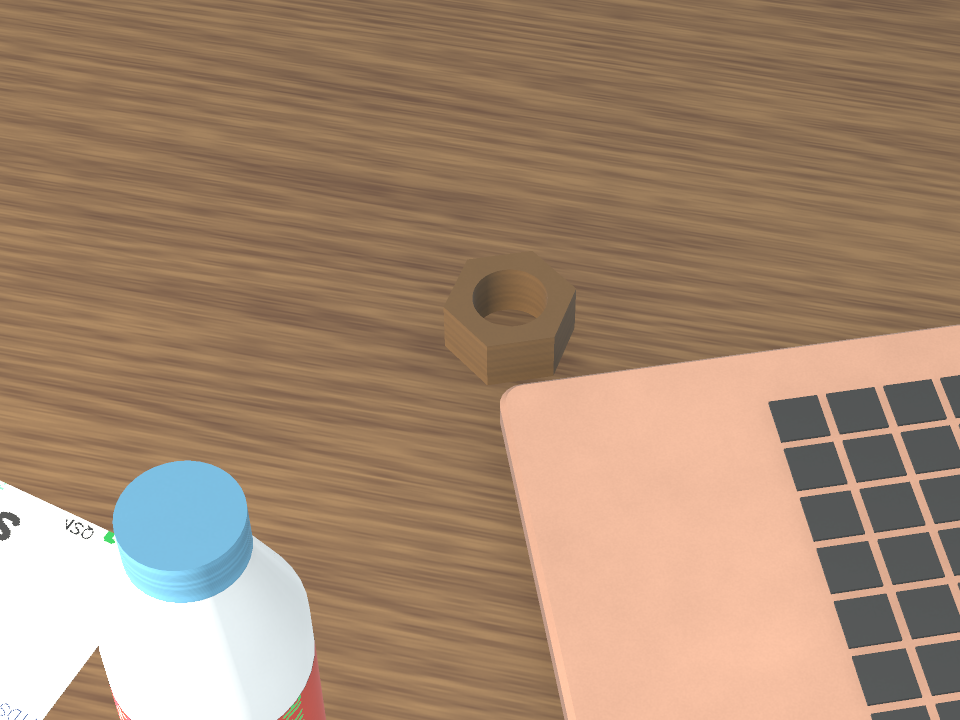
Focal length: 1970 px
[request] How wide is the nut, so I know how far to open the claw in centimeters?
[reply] Roughly 4.4 cm.
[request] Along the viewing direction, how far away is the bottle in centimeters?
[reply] Approximately 44.6 cm.
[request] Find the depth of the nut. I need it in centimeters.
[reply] The camera is 66.5 cm from the nut.
